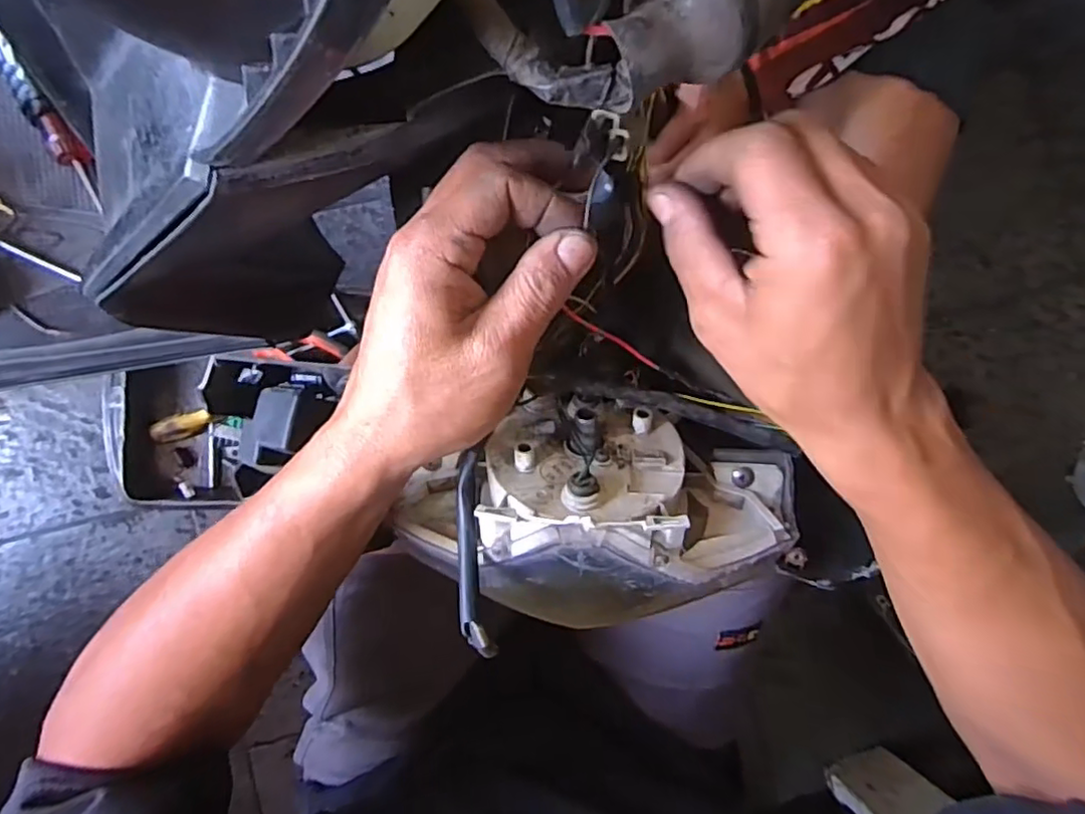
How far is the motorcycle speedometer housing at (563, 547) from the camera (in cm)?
29.4
